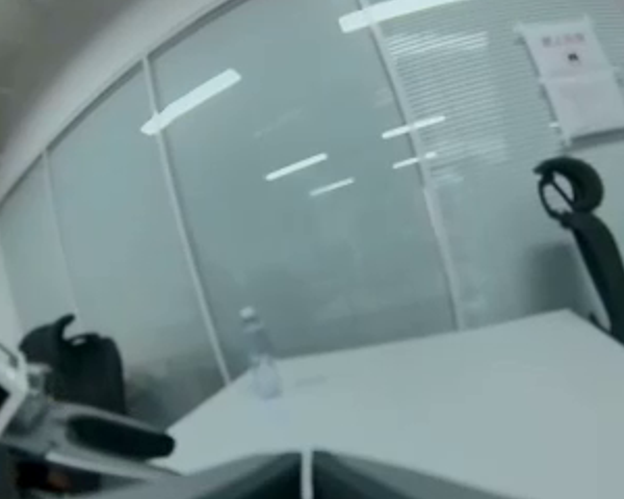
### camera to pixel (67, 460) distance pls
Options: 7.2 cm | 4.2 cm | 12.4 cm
12.4 cm

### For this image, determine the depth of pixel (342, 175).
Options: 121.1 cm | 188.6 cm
121.1 cm

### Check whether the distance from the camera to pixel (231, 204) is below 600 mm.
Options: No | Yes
No

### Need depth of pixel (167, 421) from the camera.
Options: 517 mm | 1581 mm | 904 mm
1581 mm

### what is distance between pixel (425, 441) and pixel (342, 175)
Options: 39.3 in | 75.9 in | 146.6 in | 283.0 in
39.3 in

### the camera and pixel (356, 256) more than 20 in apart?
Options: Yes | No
Yes

